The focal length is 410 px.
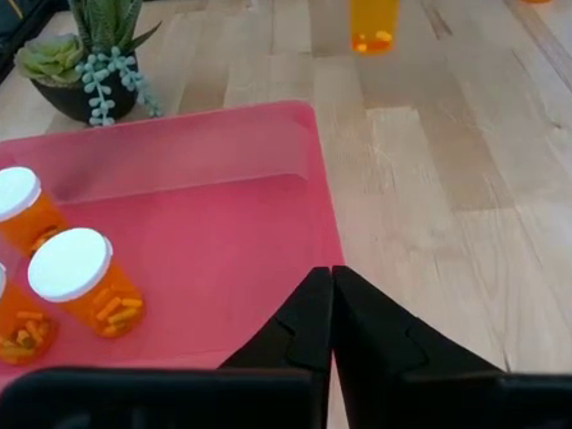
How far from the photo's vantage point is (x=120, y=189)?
351 millimetres

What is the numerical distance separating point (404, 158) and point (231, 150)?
0.471ft

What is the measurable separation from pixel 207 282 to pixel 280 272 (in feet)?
0.169

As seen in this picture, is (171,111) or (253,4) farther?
(253,4)

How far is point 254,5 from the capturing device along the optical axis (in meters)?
0.554

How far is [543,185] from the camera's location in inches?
12.41

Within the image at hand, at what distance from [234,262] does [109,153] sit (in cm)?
14.2

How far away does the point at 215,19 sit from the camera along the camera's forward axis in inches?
21.33

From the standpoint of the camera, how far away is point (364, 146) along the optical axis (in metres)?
0.361

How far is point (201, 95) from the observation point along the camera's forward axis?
436mm

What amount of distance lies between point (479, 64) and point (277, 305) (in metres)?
0.329

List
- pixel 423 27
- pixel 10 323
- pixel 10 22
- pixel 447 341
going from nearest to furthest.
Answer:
pixel 447 341 < pixel 10 323 < pixel 423 27 < pixel 10 22

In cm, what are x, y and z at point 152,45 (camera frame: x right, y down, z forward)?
(-16.8, -21.3, 51.5)

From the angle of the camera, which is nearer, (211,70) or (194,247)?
(194,247)

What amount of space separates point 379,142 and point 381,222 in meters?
0.089

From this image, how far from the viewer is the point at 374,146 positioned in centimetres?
36.0

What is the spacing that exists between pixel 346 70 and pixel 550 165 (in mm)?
214

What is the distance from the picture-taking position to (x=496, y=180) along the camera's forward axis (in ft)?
1.061

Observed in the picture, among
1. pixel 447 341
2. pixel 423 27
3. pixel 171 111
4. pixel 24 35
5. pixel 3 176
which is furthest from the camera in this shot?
pixel 24 35

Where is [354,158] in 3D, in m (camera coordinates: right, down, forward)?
(0.058, -0.047, 0.352)

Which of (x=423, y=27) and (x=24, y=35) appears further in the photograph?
(x=24, y=35)

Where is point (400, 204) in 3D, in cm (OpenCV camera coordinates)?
(8.7, -0.7, 31.7)

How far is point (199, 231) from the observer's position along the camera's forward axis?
12.54 inches
